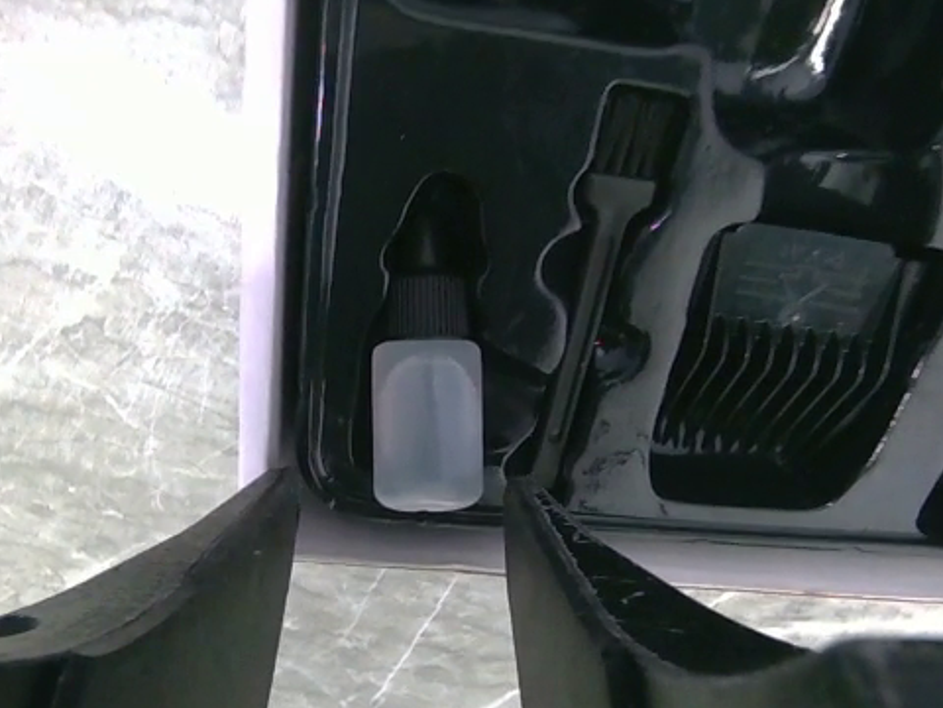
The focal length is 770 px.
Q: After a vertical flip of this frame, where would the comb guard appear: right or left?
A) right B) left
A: A
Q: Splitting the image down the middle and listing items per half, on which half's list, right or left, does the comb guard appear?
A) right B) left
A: A
